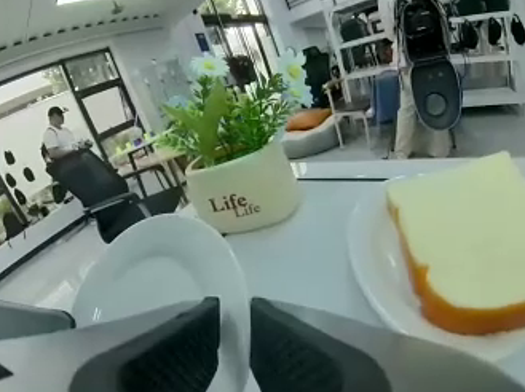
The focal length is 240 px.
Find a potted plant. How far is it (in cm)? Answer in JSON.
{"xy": [241, 184], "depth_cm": 23.2}
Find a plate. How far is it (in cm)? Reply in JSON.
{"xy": [374, 241], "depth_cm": 15.9}
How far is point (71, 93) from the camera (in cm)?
342.4
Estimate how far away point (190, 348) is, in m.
0.080
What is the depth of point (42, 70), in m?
3.051
